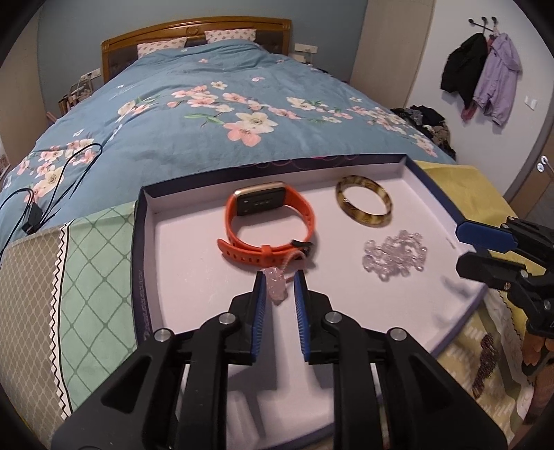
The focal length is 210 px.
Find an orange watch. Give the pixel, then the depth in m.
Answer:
[270, 222], 0.171 m

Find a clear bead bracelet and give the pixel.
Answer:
(395, 254)

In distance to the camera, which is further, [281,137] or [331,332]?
[281,137]

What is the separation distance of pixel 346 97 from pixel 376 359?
3.313 ft

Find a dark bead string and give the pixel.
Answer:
(485,360)

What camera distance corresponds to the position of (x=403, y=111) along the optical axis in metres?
1.331

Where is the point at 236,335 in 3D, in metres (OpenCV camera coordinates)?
(-0.016, 0.042, 0.071)

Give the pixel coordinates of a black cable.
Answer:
(32, 219)

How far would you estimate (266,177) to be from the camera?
181 mm

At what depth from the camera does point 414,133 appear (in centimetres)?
66.1

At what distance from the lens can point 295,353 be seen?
0.360 ft

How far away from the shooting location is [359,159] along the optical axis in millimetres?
211

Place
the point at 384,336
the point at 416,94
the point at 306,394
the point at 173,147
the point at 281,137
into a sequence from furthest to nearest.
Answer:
the point at 416,94, the point at 281,137, the point at 173,147, the point at 306,394, the point at 384,336

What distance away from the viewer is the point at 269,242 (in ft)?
0.522

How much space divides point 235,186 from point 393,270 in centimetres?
14.9

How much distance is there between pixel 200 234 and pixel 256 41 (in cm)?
203.6

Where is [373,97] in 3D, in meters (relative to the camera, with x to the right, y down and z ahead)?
(1.009, -1.350, 1.842)

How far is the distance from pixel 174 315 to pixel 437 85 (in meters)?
2.061

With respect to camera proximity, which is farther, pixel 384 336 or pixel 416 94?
pixel 416 94

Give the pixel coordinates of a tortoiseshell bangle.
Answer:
[364,206]

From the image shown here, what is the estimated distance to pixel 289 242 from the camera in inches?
6.35

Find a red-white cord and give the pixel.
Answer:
(277, 286)

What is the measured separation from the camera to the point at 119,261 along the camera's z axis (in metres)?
0.130
